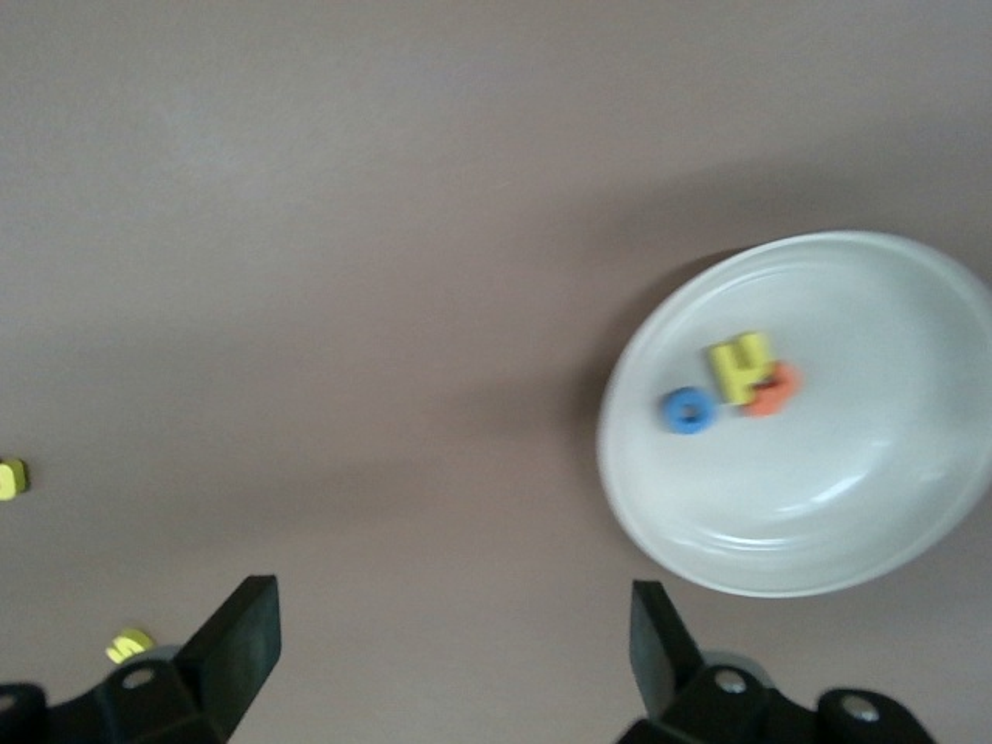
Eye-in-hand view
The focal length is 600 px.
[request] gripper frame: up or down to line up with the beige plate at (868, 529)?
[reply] Down.
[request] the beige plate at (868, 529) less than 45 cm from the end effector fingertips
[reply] Yes.
